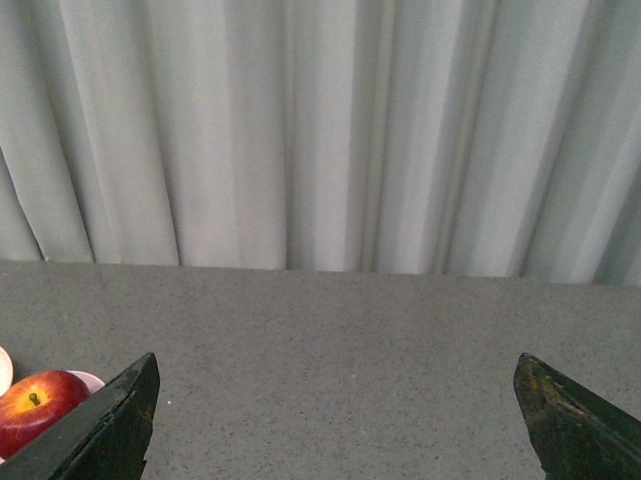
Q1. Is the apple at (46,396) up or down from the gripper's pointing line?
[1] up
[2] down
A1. 2

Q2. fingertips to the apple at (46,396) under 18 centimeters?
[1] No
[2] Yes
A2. 1

